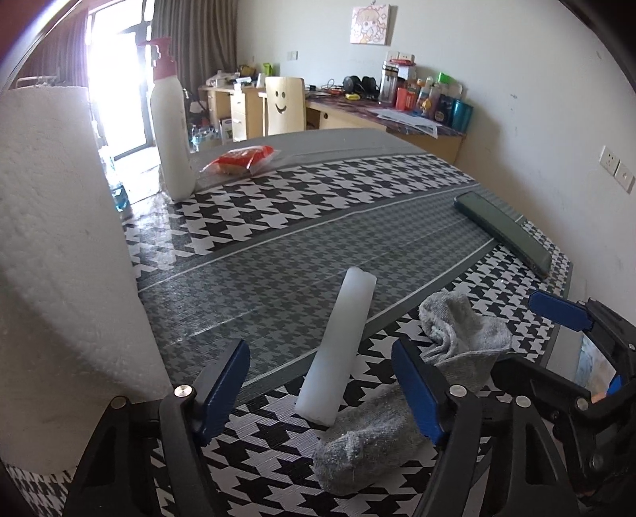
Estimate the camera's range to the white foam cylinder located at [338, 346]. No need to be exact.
14 cm.

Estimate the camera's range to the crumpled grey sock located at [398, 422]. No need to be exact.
10 cm.

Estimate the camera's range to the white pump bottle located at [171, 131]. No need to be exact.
18 cm.

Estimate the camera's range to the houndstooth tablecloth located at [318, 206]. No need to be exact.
24 cm.

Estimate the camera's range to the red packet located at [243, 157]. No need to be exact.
27 cm.

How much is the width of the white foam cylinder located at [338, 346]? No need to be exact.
2 cm.

